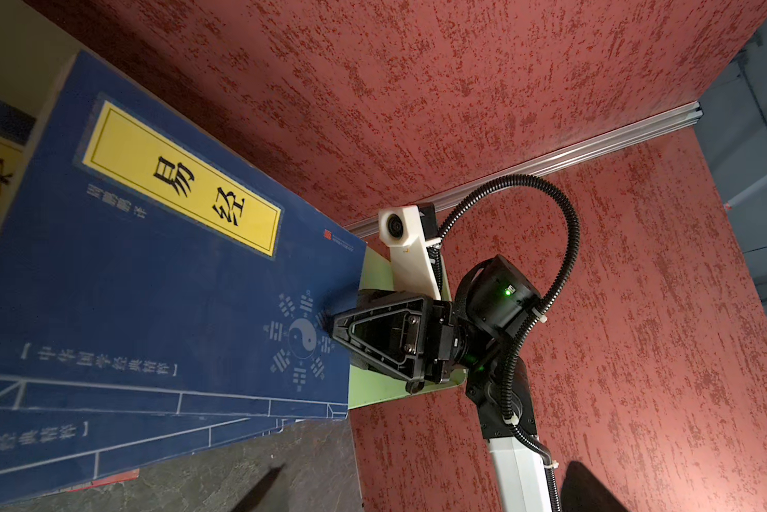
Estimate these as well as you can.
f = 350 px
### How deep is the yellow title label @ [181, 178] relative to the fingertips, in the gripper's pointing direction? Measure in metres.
0.109 m

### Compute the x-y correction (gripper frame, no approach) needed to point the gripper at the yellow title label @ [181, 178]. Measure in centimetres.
11.8 cm to the left and 5.4 cm up

